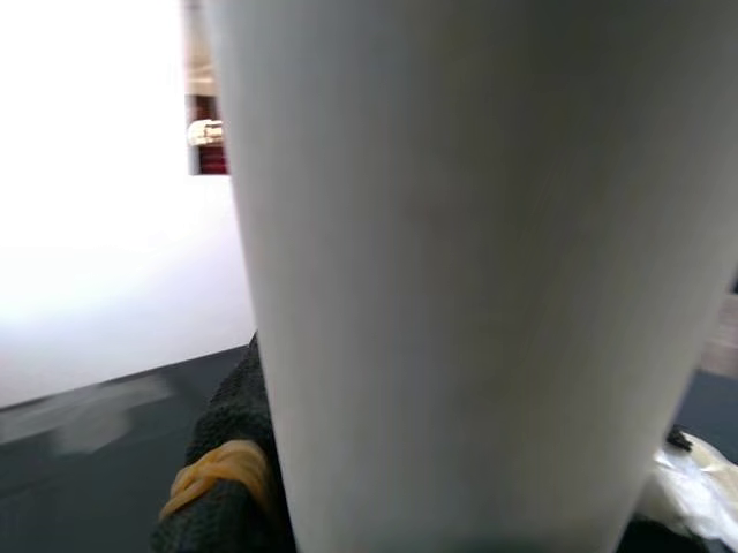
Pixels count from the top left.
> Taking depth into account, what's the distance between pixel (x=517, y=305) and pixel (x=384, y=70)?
Approximately 2.4 centimeters.
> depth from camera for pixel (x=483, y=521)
Approximately 5.6 centimeters.
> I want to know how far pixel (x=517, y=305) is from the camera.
Approximately 4.4 centimeters.
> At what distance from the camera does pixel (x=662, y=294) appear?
Approximately 4.5 centimeters.
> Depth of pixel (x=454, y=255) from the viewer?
Approximately 4.2 centimeters.
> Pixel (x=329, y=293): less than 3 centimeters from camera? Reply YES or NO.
NO.
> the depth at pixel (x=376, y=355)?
Approximately 4.8 centimeters.
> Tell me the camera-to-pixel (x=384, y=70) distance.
Approximately 3.8 centimeters.
